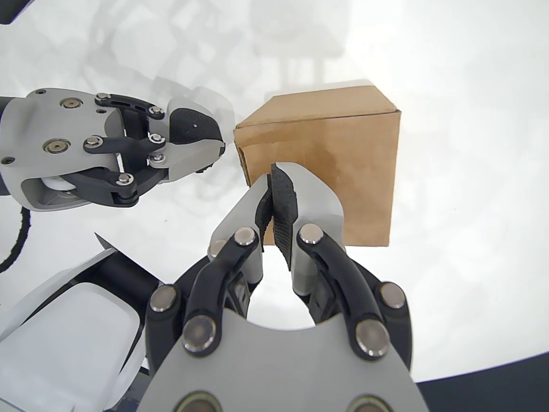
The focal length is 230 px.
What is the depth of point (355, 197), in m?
0.121
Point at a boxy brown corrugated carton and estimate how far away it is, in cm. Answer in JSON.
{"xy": [343, 134], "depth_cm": 10.9}
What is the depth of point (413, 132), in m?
0.180
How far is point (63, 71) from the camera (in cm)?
20.4
